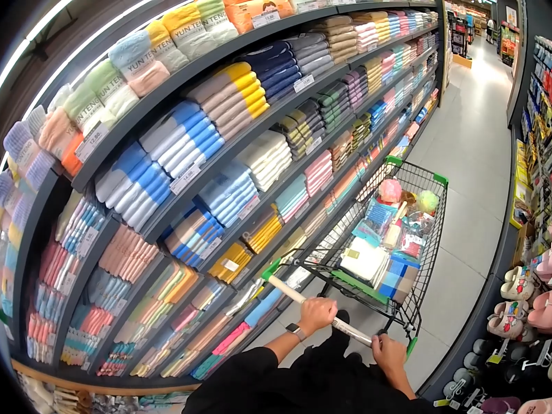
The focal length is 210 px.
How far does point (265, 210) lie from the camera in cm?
89.2

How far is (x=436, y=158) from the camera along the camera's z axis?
174.2 centimetres

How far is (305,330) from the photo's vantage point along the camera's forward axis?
1.654ft

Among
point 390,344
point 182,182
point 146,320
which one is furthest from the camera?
point 146,320

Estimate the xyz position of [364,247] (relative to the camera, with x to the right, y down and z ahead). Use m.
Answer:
(0.446, 0.206, 1.004)

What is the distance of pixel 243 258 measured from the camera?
0.990 metres

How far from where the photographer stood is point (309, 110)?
2.645 feet

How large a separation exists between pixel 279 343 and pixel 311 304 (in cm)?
14.8

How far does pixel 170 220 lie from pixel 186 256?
177 millimetres

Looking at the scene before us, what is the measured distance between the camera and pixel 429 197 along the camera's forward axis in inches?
35.98

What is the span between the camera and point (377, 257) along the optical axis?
977 millimetres

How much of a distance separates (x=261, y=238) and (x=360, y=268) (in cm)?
51.8

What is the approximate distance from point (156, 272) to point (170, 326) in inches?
17.24

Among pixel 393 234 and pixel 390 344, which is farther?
pixel 393 234

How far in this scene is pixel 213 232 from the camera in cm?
76.1

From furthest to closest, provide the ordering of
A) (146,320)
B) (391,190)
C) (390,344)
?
(391,190)
(146,320)
(390,344)

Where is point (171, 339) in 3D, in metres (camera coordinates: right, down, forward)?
(-0.606, 0.724, 0.916)

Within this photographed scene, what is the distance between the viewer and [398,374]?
1.098 ft

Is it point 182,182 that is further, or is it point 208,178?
point 208,178

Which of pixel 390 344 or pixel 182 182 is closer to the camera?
pixel 390 344

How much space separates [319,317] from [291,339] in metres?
0.098

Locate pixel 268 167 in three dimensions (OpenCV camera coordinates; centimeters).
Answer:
(-2.9, -15.3, 81.0)

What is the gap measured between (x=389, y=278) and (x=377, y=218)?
32.1cm
